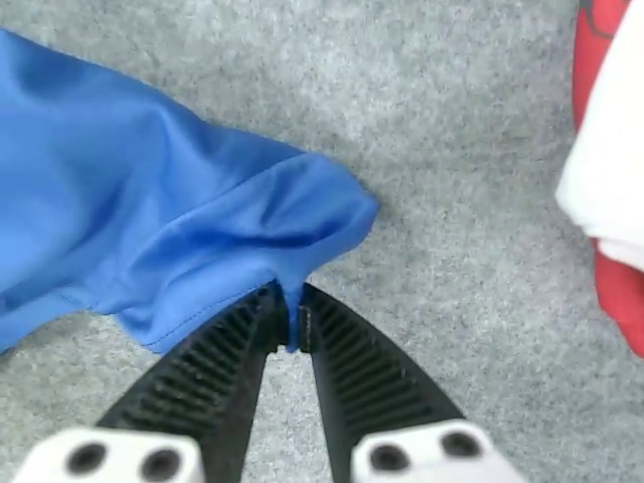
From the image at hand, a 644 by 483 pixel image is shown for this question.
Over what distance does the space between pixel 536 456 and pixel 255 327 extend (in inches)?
5.63

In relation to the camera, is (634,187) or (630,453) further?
(630,453)

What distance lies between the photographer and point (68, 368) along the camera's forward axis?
20.3 centimetres

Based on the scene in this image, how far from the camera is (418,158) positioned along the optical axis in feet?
0.526

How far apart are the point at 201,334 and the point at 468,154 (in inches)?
4.22

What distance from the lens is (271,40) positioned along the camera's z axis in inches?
6.17

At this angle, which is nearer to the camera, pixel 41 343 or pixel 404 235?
pixel 404 235

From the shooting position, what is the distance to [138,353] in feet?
0.644

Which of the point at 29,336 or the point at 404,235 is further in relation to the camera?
the point at 29,336

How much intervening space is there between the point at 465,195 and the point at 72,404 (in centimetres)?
19.2

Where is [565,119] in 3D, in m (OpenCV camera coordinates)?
(0.082, -0.038, 0.151)

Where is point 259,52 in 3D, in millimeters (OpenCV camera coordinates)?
(-20, -63, 158)

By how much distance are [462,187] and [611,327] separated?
75 millimetres

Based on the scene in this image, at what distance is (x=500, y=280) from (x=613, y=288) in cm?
3.7

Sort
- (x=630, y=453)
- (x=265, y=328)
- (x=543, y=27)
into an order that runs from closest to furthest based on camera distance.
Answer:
(x=265, y=328) < (x=543, y=27) < (x=630, y=453)

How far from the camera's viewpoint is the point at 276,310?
12.3cm

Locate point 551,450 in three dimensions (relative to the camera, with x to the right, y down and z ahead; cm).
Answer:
(9.4, 8.6, 18.3)

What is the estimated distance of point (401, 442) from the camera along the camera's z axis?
0.076 meters

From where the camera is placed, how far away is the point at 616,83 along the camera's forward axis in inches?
3.86

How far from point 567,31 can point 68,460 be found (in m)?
0.170

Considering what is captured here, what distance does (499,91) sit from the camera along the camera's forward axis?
15.1cm

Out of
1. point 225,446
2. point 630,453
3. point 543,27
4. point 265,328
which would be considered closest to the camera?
point 225,446

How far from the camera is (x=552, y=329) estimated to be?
17.0 cm
